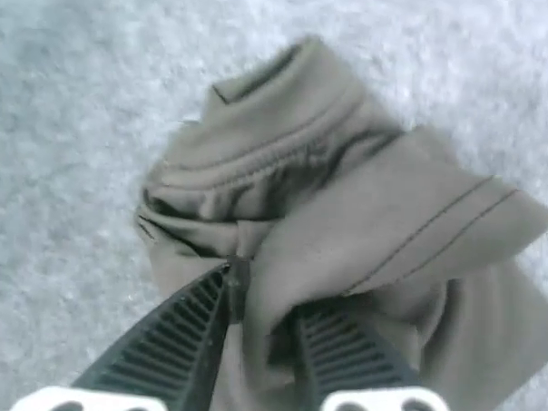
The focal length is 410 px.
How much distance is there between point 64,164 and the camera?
0.158 m

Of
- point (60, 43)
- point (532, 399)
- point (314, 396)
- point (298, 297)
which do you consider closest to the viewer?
point (314, 396)

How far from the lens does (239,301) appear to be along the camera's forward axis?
0.402ft

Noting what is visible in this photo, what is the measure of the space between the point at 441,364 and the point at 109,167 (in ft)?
0.495

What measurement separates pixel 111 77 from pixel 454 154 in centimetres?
13.9

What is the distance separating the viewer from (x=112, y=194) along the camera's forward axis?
16.1 centimetres

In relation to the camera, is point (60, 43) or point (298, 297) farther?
point (60, 43)

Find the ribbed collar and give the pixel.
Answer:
(253,160)

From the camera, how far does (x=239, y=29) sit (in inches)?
6.08

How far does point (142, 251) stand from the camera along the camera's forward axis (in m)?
0.166

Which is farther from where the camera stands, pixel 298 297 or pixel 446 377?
pixel 446 377

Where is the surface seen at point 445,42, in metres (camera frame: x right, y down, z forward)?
(0.068, -0.065, 0.162)

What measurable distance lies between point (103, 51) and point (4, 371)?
0.135 metres

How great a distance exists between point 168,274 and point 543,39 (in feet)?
0.572

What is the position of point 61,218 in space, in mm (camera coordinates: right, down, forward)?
(-83, 5, 161)

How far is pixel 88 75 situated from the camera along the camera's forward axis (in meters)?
0.154

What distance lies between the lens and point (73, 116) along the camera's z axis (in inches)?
6.13

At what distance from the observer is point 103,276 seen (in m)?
0.166
